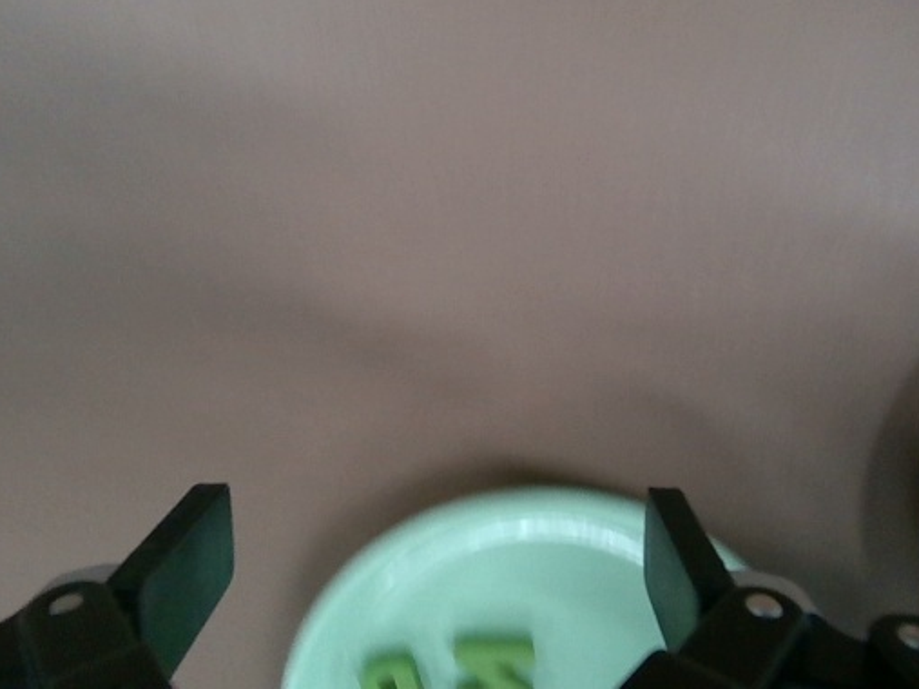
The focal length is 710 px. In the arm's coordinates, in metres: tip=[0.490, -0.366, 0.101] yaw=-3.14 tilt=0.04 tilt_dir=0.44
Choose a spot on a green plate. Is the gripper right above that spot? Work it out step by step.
Green plate: at (499, 575)
Spot straight below the gripper: (464, 397)
Gap right in the picture ~ 0.011 m
Gap up in the picture ~ -0.071 m
Picture right, in the arm's axes = (cos(yaw), sin(yaw)) = (cos(-3.14), sin(-3.14)) = (-1.000, -0.002)
Picture up, in the arm's axes = (-sin(yaw), cos(yaw)) = (0.002, -1.000)
Move = gap right * picture right + gap up * picture up = 0.011 * (-1.000, -0.002) + (-0.071) * (0.002, -1.000) = (-0.011, 0.071) m
New position = tip + move = (0.490, -0.366) + (-0.011, 0.071) = (0.479, -0.295) m
Length of the move = sqrt((-0.011)**2 + 0.071**2) = 0.072 m
Lined up (within 0.02 m)? 0.072 >= 0.02, so no
